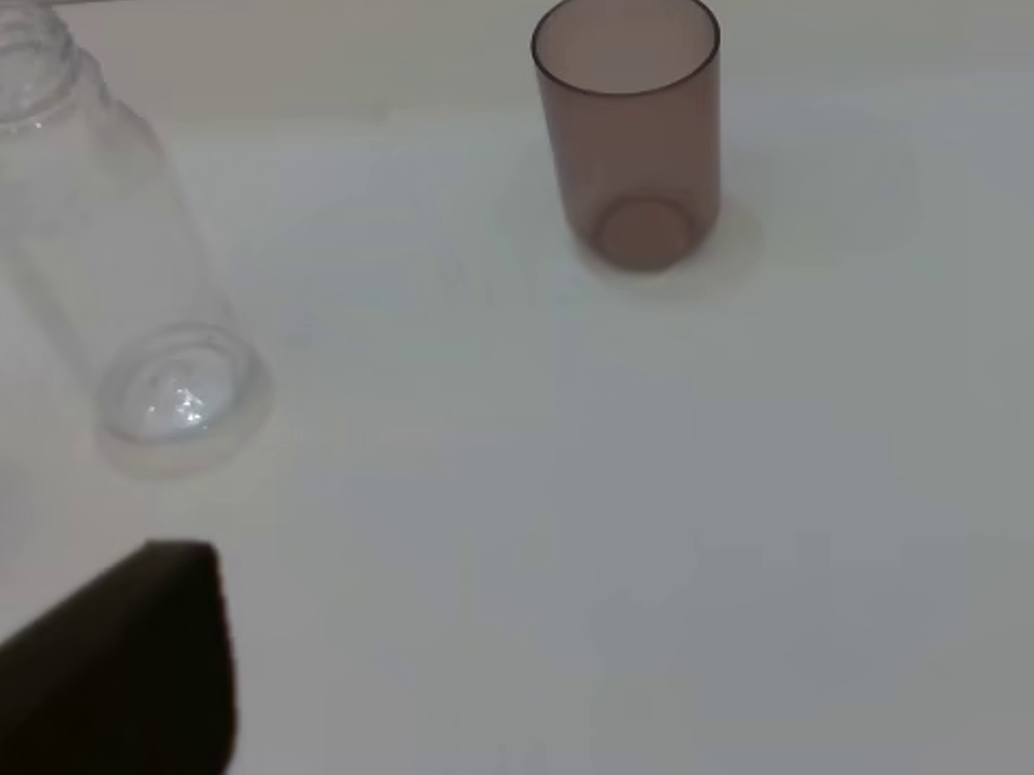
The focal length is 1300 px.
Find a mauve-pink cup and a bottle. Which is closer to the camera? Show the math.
Mauve-pink cup: at (630, 126), depth ≈ 45.8 cm
Bottle: at (107, 267), depth ≈ 40.9 cm
Compare the depths: 40.9 < 45.8
Closer: bottle
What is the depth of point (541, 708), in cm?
39.2
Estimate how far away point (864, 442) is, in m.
0.453
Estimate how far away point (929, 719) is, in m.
0.382
